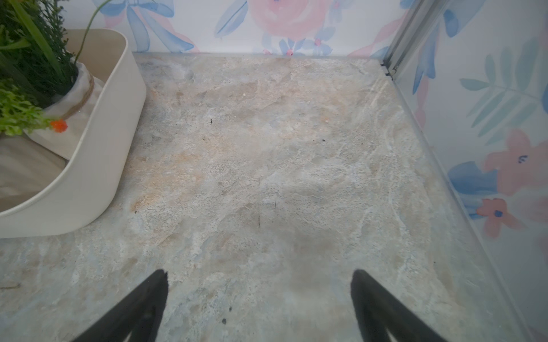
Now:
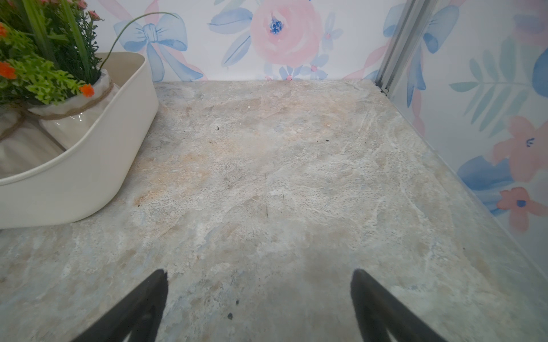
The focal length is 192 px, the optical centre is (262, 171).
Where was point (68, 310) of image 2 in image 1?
[83, 314]
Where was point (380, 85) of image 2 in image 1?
[388, 66]
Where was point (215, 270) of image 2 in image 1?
[210, 279]
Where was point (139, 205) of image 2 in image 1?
[136, 211]
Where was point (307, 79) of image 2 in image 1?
[310, 55]
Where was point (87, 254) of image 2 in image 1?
[92, 262]
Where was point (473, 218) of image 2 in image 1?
[449, 232]
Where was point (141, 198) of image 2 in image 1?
[137, 203]
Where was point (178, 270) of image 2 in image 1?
[177, 279]
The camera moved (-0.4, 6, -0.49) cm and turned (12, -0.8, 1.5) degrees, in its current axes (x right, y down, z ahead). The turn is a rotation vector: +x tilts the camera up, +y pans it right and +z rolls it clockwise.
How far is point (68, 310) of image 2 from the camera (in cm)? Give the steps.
In image 1: (83, 314)
Lens distortion: small, but non-square pixels can throw off triangulation
Depth ~ 16.0 cm
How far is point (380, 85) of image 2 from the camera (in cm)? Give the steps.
In image 1: (388, 66)
Lens distortion: small, but non-square pixels can throw off triangulation
Depth ~ 46.7 cm
